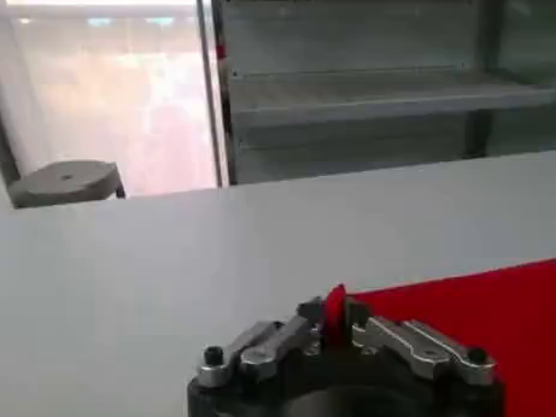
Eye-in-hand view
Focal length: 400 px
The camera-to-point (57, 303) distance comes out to 10 inches.
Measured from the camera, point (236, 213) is 13 inches away.
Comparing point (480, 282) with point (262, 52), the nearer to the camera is point (480, 282).
